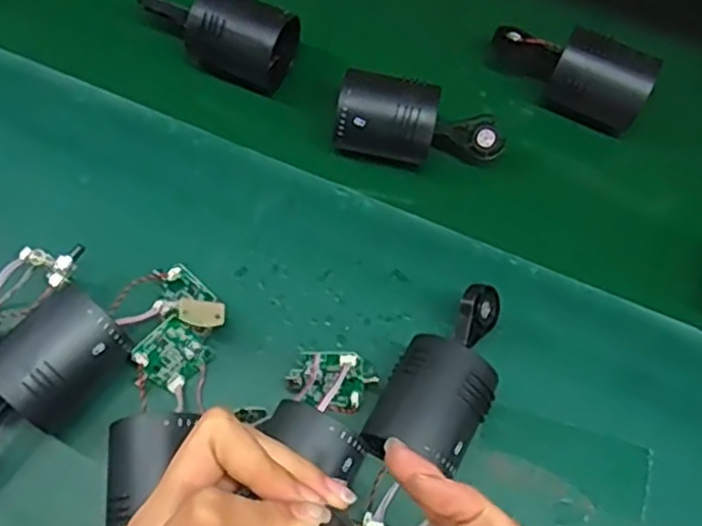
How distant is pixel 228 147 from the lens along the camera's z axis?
50.2cm

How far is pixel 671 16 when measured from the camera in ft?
3.53

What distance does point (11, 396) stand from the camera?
1.199 ft

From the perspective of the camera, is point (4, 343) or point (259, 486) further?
point (4, 343)

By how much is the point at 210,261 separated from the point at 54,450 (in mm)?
151

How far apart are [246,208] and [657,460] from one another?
300mm

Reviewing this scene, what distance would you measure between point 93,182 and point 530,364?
312 mm

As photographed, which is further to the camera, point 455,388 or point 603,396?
point 603,396

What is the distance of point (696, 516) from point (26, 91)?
0.51 m

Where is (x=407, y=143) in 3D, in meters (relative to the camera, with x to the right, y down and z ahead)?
(0.038, -0.080, 0.479)

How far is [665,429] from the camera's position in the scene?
43.5cm

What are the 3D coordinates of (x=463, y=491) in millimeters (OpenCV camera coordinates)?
(38, 77, 242)

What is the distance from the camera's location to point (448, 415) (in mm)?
381

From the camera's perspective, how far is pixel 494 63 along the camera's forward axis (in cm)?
55.9

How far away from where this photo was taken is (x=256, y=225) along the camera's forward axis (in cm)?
47.4

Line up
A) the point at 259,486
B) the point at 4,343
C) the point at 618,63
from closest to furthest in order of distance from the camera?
1. the point at 259,486
2. the point at 4,343
3. the point at 618,63

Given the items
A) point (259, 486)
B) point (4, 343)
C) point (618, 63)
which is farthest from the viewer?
point (618, 63)

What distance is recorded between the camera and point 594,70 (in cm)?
50.5

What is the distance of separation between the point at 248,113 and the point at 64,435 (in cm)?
34.1

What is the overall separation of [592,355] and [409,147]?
0.588ft

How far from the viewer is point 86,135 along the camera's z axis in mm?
495

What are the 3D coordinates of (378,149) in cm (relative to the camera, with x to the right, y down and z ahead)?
(1.8, -7.7, 48.3)
